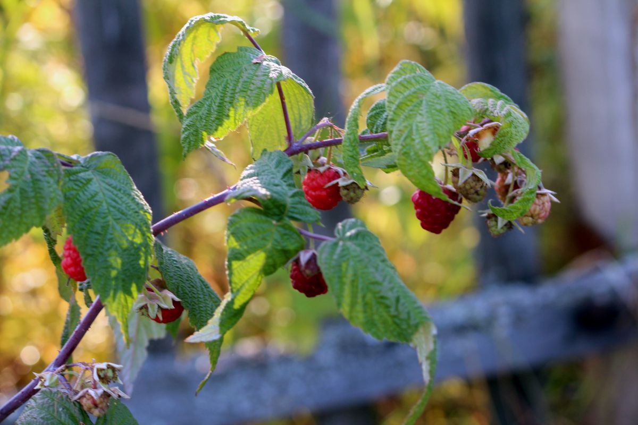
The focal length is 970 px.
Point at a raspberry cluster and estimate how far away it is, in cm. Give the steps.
Position in the image: (330, 188)
Opposite edges: (302, 184), (364, 192)
Size in pixels = √((364 − 302)² + (192 − 184)²) = 63 px
Actual size ≈ 2.4 cm
Distance from the camera = focal length × actual size / size in pixels = 970 × 2.4 / 63 = 37.0 cm
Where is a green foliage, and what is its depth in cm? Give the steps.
Position in the image: (377, 297)
Opposite edges: (335, 230), (430, 390)
Size in pixels = √((430 − 335)² + (390 − 230)²) = 186 px
Actual size ≈ 6.2 cm
Distance from the camera = focal length × actual size / size in pixels = 970 × 6.2 / 186 = 32.3 cm
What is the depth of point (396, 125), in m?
0.329
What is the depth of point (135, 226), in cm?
32.6
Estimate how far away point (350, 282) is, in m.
0.320
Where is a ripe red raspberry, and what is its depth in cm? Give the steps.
Position in the image: (436, 210)
Opposite edges: (416, 211), (460, 207)
Size in pixels = √((460 − 416)² + (211 − 207)²) = 44 px
Actual size ≈ 1.7 cm
Distance from the camera = focal length × actual size / size in pixels = 970 × 1.7 / 44 = 37.5 cm
